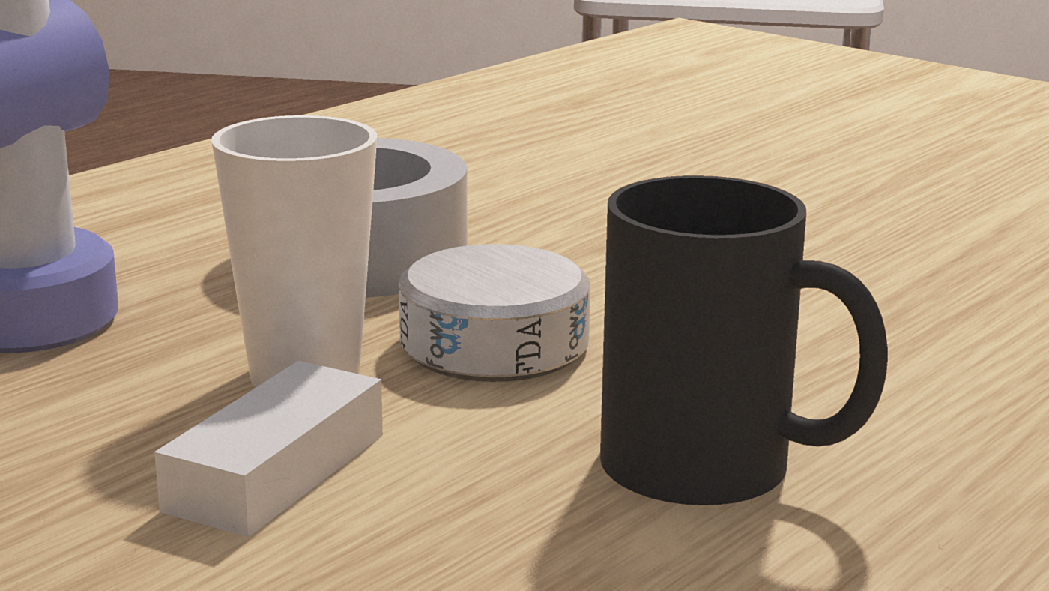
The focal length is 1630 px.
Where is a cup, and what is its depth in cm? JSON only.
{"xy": [298, 237], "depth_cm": 64.6}
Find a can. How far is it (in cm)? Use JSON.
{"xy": [494, 312], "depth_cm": 68.2}
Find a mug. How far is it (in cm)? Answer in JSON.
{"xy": [715, 339], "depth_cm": 57.2}
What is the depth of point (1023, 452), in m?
0.639
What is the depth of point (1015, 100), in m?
1.148
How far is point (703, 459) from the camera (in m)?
0.589
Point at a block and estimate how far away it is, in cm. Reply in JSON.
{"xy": [268, 447], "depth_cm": 58.3}
